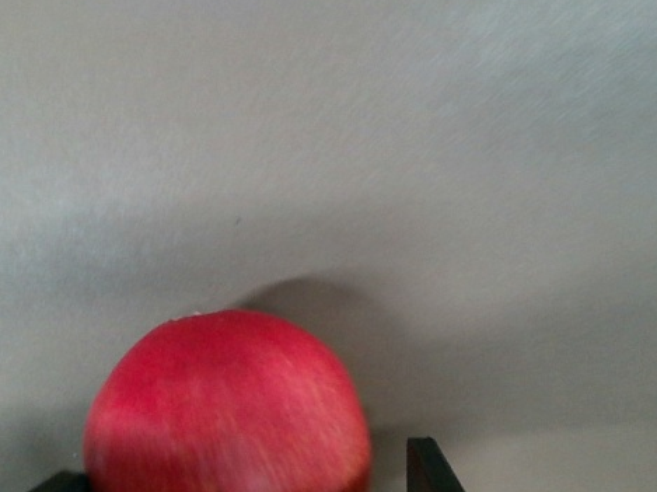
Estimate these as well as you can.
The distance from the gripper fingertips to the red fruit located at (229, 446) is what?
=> Approximately 41 mm.
